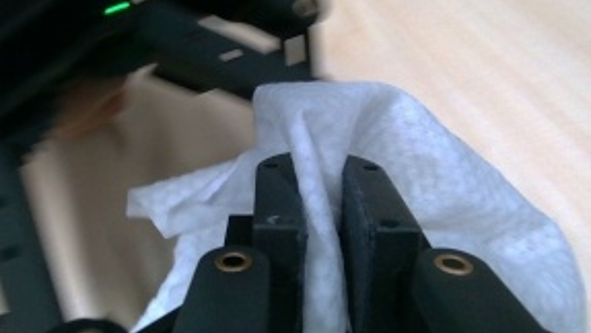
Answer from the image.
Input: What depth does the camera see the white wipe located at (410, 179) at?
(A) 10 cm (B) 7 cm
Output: A
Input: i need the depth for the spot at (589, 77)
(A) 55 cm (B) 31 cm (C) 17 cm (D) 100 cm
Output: C
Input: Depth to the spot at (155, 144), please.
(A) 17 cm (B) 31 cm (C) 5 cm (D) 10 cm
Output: A
